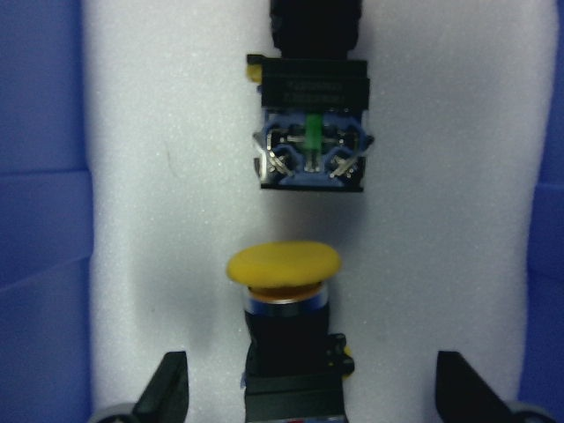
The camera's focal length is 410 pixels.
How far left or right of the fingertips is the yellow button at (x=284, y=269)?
0.5 inches to the left
